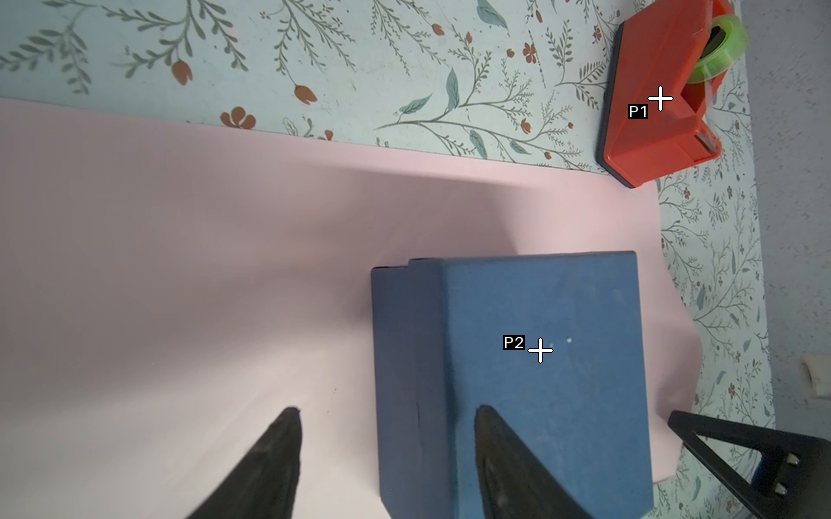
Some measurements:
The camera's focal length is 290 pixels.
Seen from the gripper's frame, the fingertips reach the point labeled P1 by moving 22.0 centimeters right, 8.9 centimeters up and 20.7 centimeters forward.
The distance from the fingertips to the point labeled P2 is 7.1 centimeters.
